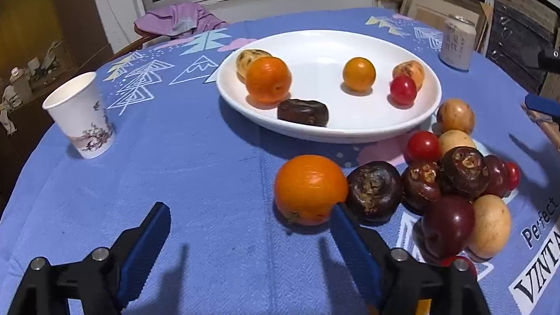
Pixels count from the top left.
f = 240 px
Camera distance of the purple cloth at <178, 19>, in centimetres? around 94.7 centimetres
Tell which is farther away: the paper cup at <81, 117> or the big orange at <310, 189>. the paper cup
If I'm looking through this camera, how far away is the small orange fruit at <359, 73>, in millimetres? around 221 millimetres
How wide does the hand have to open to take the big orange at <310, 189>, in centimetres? around 4.4 centimetres
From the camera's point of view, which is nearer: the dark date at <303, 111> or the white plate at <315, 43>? the dark date
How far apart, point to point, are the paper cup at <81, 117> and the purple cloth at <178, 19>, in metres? around 0.920 metres
